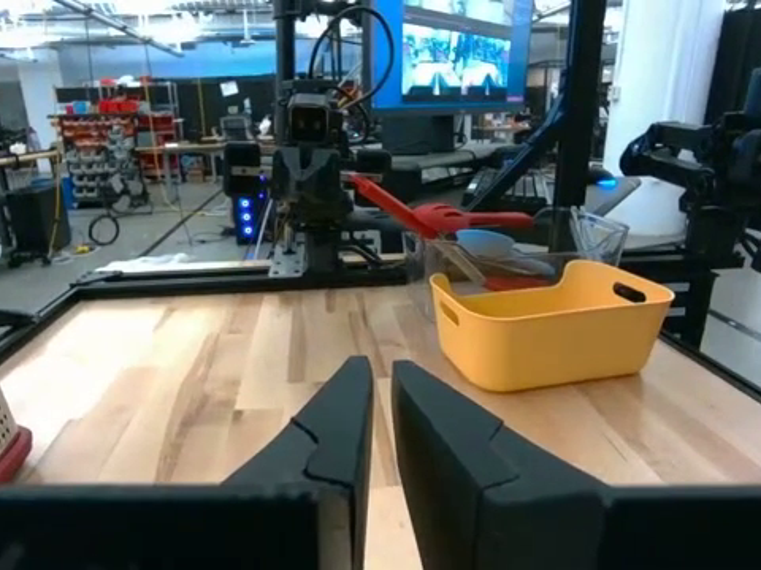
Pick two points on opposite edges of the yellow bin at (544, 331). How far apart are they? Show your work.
Actual size ≈ 20.9 cm
Edges: (438, 337), (667, 312)
Apparent size = √((667 − 438)² + (337 − 312)²) = 230 px
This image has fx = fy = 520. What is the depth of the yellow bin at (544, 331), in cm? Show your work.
Depth = focal length × actual size / apparent size = 520 × 20.9 / 230 = 47.3 cm
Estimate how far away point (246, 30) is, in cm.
430.6
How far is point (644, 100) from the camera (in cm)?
330.9
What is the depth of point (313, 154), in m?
0.564
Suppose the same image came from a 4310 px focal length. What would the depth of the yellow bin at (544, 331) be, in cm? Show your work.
Depth = focal length × actual size / apparent size = 4310 × 20.9 / 230 = 391.6 cm
